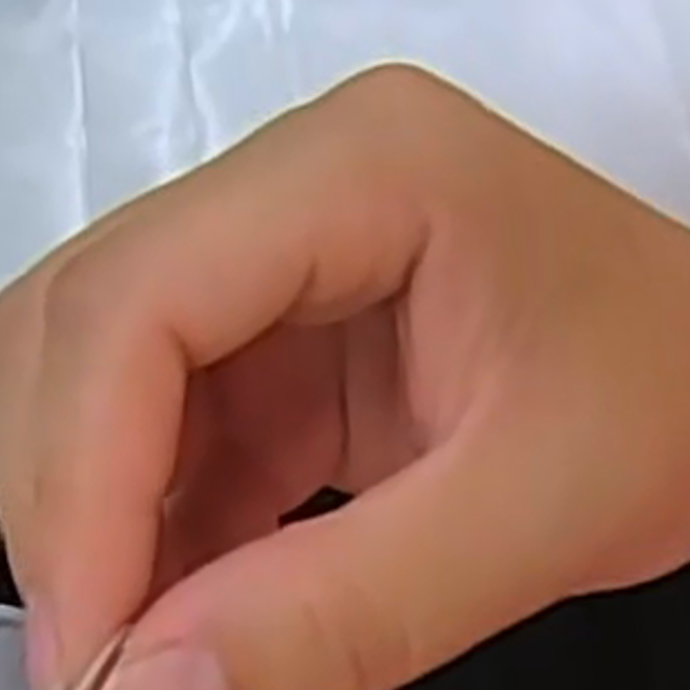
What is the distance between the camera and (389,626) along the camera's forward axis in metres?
0.173

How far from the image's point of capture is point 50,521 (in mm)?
169

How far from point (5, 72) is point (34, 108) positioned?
0.015m

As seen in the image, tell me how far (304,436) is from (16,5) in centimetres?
22.0

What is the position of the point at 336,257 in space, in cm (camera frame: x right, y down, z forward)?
(-0.1, -1.0, 18.0)

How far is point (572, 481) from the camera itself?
18.6 centimetres

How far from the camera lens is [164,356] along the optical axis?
17.1 centimetres

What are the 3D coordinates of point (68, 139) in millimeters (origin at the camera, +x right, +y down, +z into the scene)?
(-67, -50, 373)

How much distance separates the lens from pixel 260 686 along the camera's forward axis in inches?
6.77

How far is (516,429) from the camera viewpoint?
7.33 inches

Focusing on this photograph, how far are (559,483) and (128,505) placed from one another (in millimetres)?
50

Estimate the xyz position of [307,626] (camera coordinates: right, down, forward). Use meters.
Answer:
(-0.004, 0.030, 0.171)

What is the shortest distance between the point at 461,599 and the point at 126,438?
4.1 cm

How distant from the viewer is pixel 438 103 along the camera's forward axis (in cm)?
19.1

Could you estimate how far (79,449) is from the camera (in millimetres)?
169

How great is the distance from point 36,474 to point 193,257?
0.029 metres

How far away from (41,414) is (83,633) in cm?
2.4

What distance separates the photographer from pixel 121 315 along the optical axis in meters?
0.169

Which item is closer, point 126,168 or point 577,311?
point 577,311
